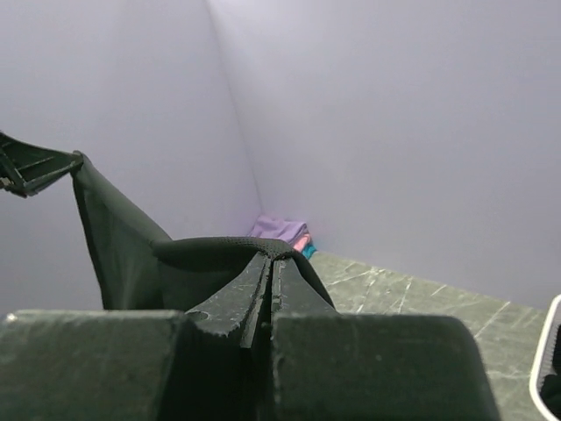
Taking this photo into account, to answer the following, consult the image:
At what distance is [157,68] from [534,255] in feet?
3.406

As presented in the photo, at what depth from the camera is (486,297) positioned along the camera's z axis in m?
0.863

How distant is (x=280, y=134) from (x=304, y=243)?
376mm

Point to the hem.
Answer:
(202, 250)

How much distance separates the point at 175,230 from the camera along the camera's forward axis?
1057 mm

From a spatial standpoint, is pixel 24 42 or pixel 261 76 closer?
pixel 24 42

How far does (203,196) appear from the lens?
111.9 centimetres

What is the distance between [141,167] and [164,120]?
0.150 m

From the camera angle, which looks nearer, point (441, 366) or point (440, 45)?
point (441, 366)

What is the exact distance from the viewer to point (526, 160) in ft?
2.256

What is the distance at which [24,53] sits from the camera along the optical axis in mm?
705

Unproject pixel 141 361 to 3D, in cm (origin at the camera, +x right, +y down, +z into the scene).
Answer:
(-1.3, 1.4, 3.1)

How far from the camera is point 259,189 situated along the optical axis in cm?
128.7

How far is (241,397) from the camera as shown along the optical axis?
2.60 inches

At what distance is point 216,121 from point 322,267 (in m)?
0.581

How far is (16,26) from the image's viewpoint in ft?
2.261

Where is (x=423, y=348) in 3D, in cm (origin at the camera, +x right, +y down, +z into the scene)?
(1.3, 1.3, 3.2)

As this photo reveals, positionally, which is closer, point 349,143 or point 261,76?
point 349,143
